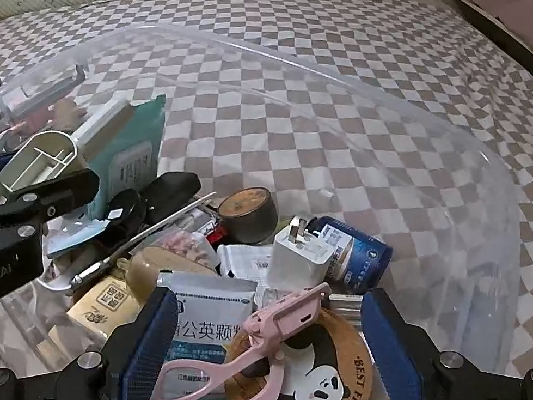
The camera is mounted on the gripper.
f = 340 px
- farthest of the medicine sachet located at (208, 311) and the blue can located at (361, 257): blue can
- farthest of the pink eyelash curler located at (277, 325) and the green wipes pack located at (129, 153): green wipes pack
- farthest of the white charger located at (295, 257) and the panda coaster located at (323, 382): white charger
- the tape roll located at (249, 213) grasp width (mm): 57
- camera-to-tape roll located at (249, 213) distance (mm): 310
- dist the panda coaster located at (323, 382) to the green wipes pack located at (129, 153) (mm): 272
